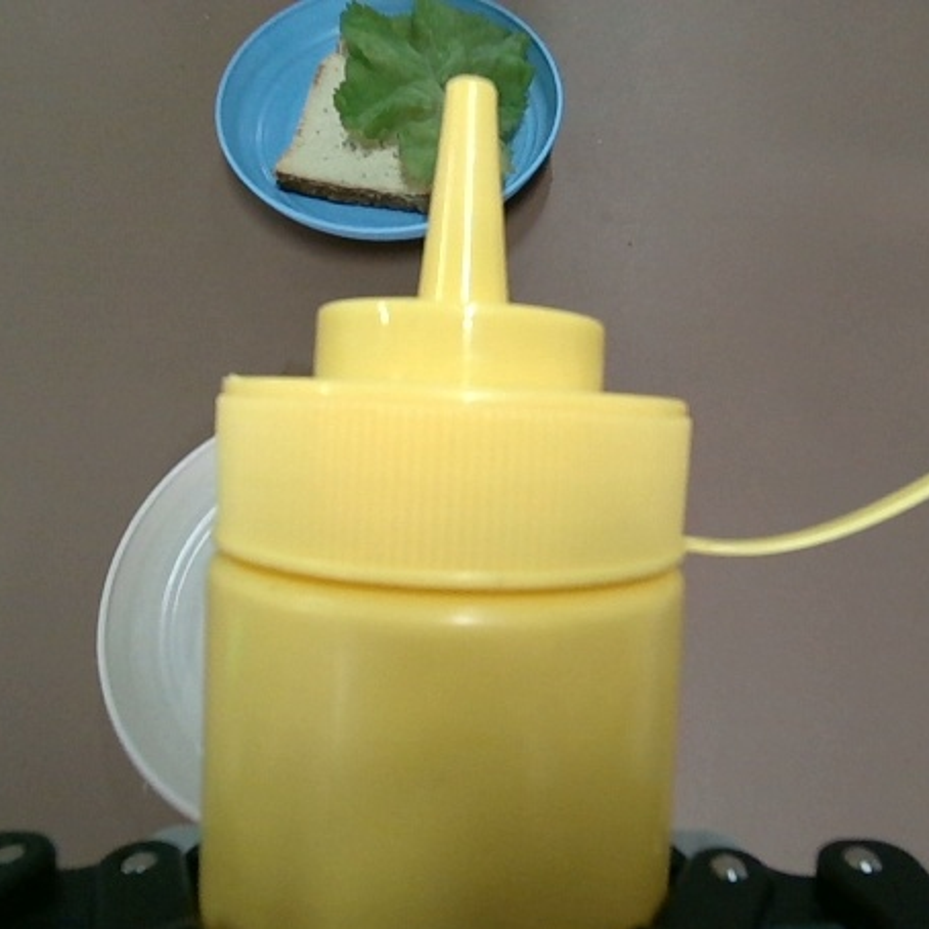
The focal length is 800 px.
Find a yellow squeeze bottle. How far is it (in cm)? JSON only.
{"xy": [449, 588], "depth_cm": 7.5}
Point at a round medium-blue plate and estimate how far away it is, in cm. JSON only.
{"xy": [267, 82], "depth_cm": 47.0}
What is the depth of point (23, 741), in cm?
33.9
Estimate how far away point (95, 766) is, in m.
0.335
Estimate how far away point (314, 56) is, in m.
0.478
